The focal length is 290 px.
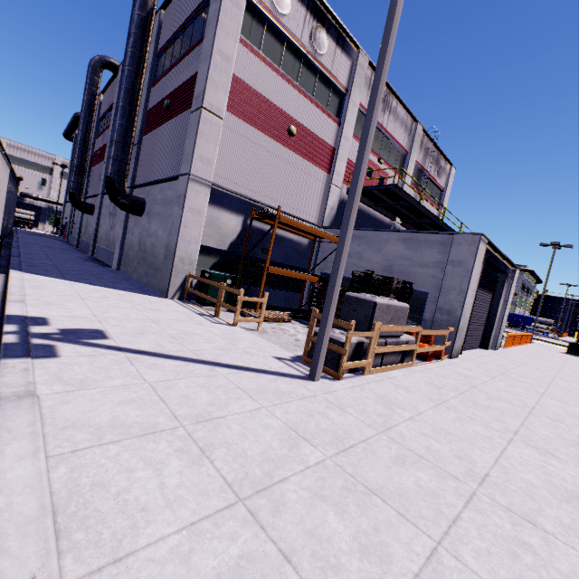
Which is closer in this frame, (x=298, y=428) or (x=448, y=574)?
(x=448, y=574)

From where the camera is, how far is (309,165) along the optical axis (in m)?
15.4

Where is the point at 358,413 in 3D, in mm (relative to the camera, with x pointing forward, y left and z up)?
(4766, -1139, -2048)

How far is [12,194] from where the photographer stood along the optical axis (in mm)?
12586

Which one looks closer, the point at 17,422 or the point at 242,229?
the point at 17,422

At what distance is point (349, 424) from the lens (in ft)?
14.2

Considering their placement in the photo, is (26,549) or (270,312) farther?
(270,312)

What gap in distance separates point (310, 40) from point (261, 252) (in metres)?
10.5

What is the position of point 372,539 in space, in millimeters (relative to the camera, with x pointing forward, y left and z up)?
(2436, -696, -2104)

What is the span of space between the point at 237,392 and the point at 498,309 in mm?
17307

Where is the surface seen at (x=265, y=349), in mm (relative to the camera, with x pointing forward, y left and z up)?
(7312, 606, -1520)

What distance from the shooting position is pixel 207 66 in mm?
10883

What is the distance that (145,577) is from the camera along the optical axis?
1816 millimetres

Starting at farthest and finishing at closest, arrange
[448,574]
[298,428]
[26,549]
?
[298,428]
[448,574]
[26,549]

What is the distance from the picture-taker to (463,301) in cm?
1111

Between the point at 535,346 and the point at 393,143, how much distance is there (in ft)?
72.4

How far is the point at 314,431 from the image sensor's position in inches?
155

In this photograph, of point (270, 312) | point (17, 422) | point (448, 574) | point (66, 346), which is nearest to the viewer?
point (448, 574)

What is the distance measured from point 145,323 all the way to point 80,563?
612 cm

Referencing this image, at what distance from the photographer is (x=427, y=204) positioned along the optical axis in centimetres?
2567

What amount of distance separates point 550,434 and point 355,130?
17236 mm

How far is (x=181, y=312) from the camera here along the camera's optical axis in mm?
9516

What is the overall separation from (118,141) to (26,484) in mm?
15572
